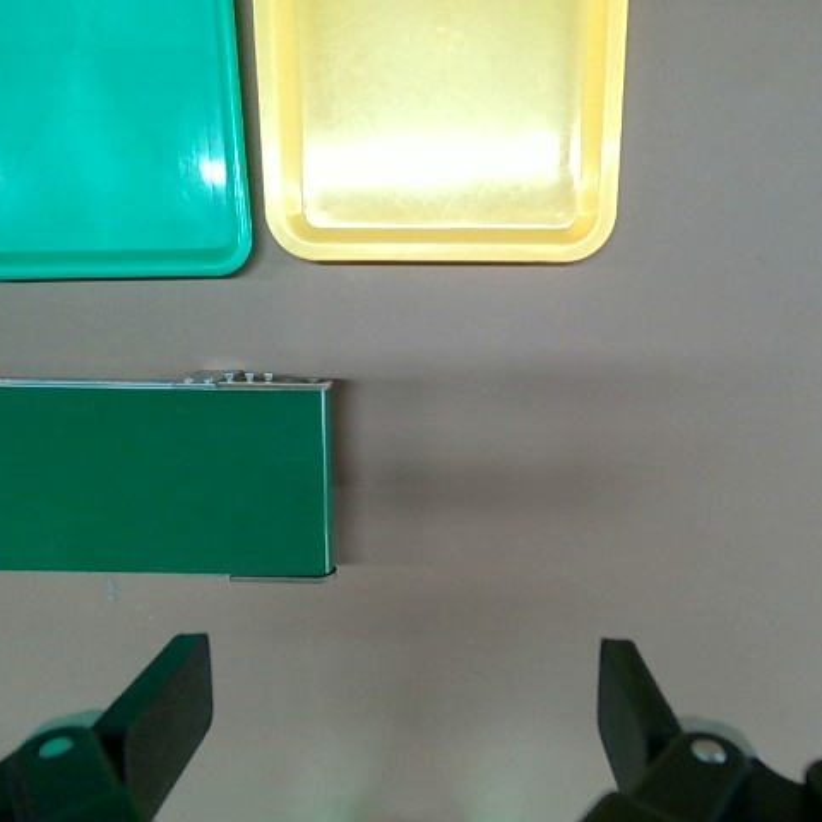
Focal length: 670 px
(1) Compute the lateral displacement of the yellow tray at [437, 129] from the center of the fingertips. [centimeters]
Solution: Right: 0.1 cm.
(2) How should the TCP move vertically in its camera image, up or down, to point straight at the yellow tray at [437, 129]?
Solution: Up.
